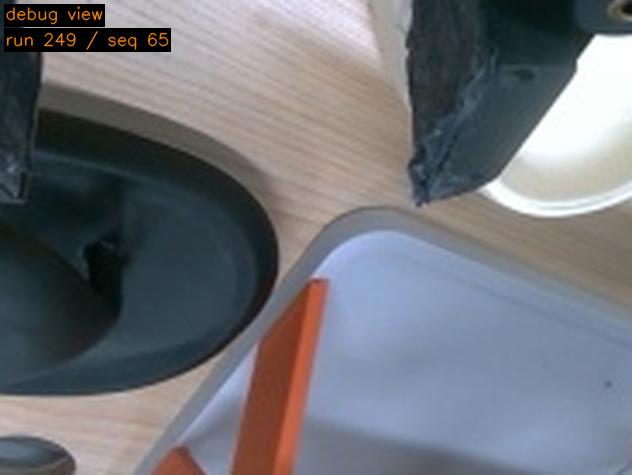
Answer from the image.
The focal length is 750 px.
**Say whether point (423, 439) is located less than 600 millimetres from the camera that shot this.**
Yep.

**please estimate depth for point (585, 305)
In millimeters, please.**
Approx. 315 millimetres.

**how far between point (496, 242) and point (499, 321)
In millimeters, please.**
Approx. 36 millimetres.

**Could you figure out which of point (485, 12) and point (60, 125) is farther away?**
Point (60, 125).

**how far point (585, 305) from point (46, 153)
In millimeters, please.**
Approx. 221 millimetres.

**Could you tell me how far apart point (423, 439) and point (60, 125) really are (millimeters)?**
Approx. 225 millimetres.

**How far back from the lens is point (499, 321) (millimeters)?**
Approx. 308 millimetres.

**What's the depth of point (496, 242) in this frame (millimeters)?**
Approx. 293 millimetres.

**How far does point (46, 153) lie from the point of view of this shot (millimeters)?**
Approx. 209 millimetres.

